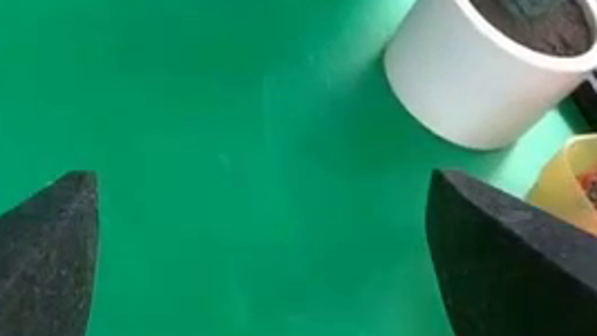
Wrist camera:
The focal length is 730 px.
(1) What's the distance to the spot at pixel 595,285 from the camera position? Reply in plain English.
Solution: The camera is separated from the spot at pixel 595,285 by 3.1 in.
(2) Which object has the greater depth, the spot at pixel 408,135 or the spot at pixel 124,330? Reply in plain English.
Solution: As for the spot at pixel 408,135 and the spot at pixel 124,330, the farther away is the spot at pixel 408,135.
(3) What's nearer the camera in this picture, the spot at pixel 81,68 or the spot at pixel 586,236? Reply in plain English.
Solution: The spot at pixel 81,68 and the spot at pixel 586,236 differ in depth, and the closer of them is the spot at pixel 586,236.
(4) Guess how far the spot at pixel 358,30 is from the lens. Reply in plain English.
Solution: The spot at pixel 358,30 is at a depth of 17.2 in.
(5) the depth at the spot at pixel 70,68? Reply in plain English.
Solution: The distance between the camera and the spot at pixel 70,68 comes out to 13.7 in.
